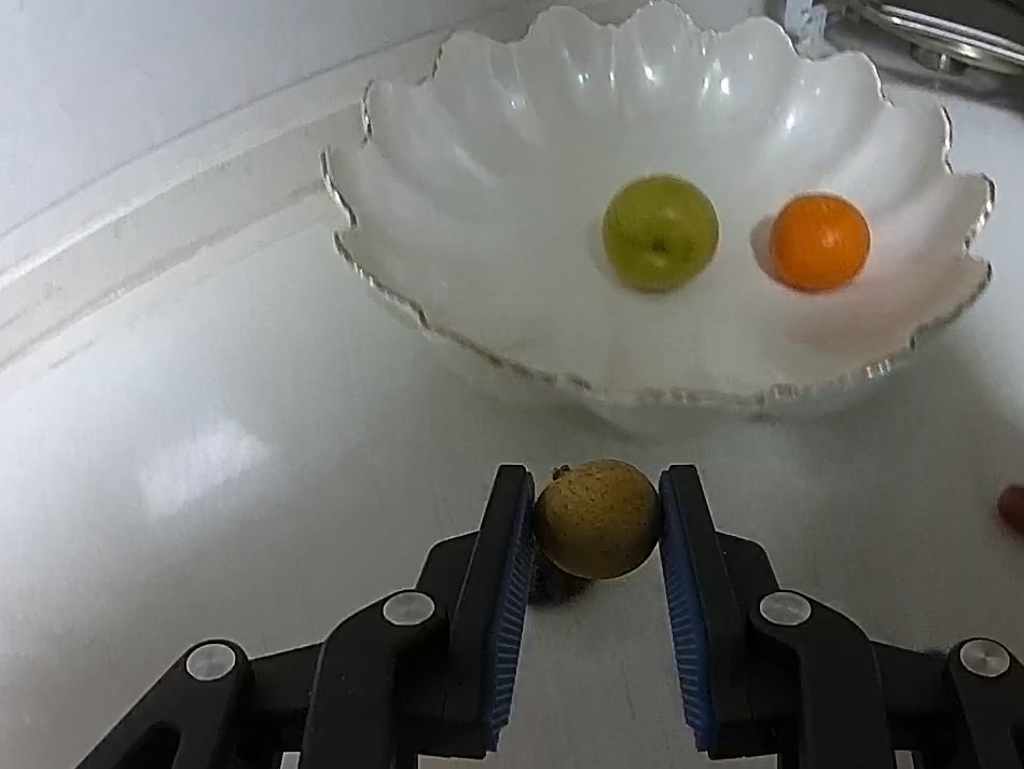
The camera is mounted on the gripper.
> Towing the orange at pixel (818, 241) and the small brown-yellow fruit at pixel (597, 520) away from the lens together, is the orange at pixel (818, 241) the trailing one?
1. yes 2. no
2. no
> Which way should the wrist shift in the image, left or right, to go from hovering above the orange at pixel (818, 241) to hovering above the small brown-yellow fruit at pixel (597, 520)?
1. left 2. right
1. left
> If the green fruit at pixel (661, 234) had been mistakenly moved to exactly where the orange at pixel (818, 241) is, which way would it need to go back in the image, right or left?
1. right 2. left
2. left
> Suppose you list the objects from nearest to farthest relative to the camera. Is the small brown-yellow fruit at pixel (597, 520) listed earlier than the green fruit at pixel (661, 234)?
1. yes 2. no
1. yes
